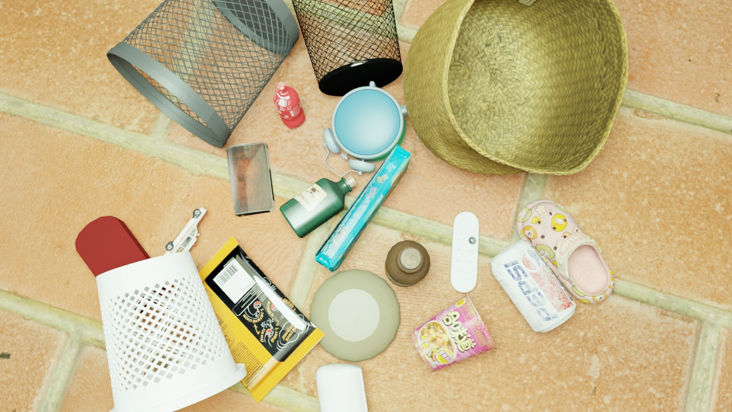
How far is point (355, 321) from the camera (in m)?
0.824
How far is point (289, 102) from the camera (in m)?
0.850
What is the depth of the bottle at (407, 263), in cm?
81.1
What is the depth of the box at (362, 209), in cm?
86.0
